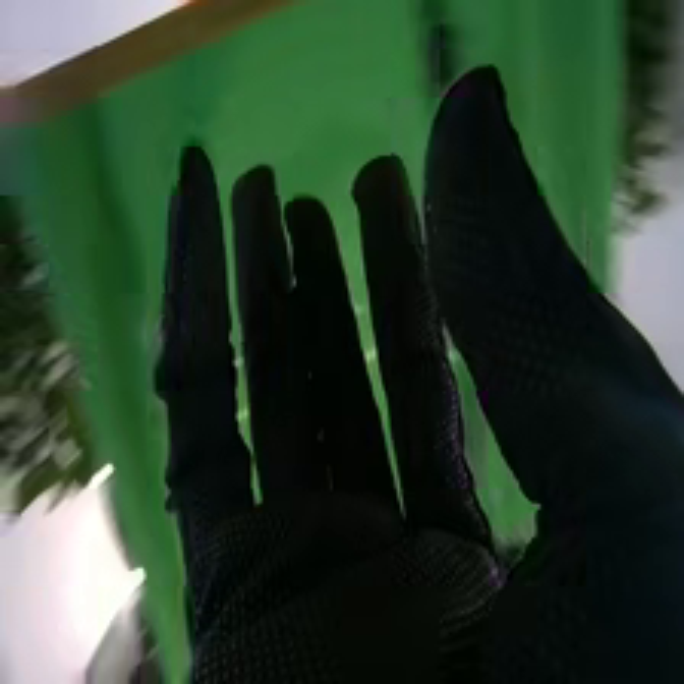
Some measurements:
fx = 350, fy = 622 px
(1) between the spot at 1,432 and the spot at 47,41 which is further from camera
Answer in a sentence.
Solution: Depth comparison of the spot at 1,432 and the spot at 47,41: the farther is the spot at 1,432.
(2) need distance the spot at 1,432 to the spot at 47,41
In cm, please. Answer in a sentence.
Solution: A straight line from the spot at 1,432 to the spot at 47,41 would be 266.3 cm long.
